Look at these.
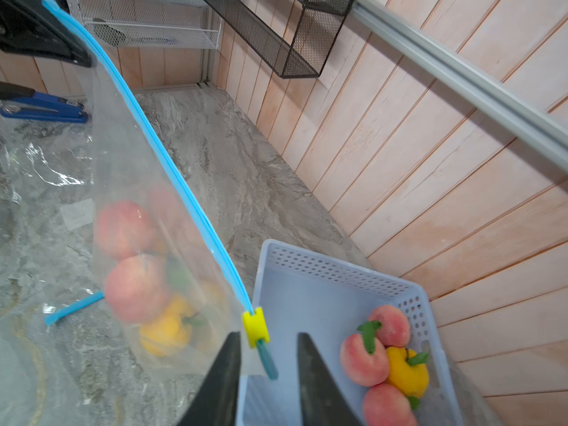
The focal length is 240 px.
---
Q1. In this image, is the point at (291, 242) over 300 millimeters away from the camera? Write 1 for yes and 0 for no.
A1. 1

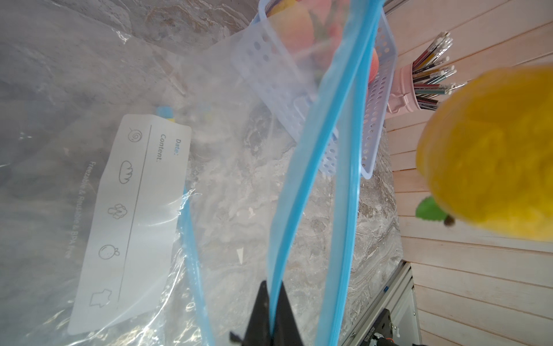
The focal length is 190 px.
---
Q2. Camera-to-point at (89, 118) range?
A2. The camera is 158 millimeters from the point at (89, 118).

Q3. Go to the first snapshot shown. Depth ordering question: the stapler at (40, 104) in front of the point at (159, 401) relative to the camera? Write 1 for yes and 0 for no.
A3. 0

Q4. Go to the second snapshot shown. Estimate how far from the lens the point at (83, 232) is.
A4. I'd estimate 151 millimeters.

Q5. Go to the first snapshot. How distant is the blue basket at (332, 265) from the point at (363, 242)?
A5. Somewhere around 177 millimeters.

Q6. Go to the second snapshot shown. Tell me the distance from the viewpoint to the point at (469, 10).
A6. Around 431 millimeters.

